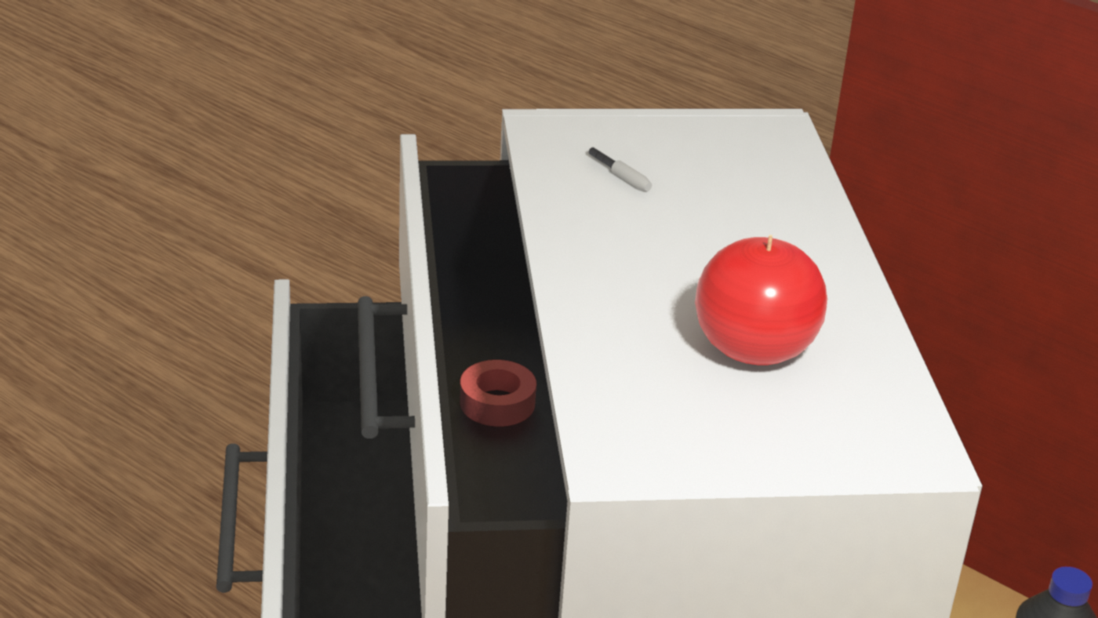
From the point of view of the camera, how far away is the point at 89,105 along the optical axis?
3.81m

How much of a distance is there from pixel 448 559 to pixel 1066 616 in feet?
1.84

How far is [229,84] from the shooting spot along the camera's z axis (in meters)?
3.92

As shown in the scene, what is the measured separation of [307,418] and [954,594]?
1.987 ft

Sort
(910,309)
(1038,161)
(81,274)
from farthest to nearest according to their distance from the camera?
(81,274), (910,309), (1038,161)

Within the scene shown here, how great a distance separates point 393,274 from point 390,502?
6.371 ft

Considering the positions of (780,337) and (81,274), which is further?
(81,274)

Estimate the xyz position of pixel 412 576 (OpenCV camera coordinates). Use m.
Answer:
(-0.102, 0.201, 1.347)

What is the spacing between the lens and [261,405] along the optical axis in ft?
9.81

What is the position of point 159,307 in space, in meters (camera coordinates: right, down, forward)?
(-0.696, -0.004, 3.209)

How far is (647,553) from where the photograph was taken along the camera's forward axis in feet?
3.44

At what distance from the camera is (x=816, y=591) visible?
1.08 meters

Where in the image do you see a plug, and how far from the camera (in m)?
(623, 170), 1.321 m

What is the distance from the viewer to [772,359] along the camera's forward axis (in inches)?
43.97

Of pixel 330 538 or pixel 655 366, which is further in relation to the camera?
pixel 330 538

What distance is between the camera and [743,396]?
111.4 cm

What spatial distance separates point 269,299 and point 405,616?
1.99 meters

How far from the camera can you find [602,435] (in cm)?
107.4
